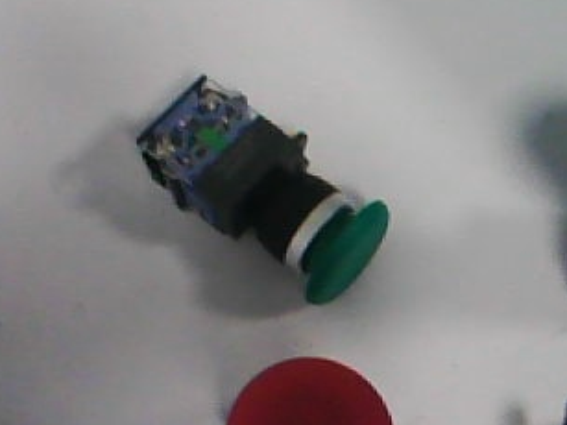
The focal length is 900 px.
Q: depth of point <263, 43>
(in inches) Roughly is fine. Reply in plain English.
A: The camera sees point <263, 43> at a depth of 13 inches.
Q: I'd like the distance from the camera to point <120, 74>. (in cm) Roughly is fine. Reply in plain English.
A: The estimated depth of point <120, 74> from the camera is 33 centimetres.
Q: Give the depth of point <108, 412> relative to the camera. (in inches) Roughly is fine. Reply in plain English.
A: Point <108, 412> is at a depth of 11 inches.
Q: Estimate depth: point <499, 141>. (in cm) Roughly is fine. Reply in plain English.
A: Point <499, 141> has a depth from the camera of 32 centimetres.
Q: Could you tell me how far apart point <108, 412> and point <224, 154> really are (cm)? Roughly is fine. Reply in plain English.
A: The distance separating point <108, 412> and point <224, 154> is roughly 9 centimetres.
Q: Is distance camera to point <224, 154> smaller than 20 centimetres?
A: no
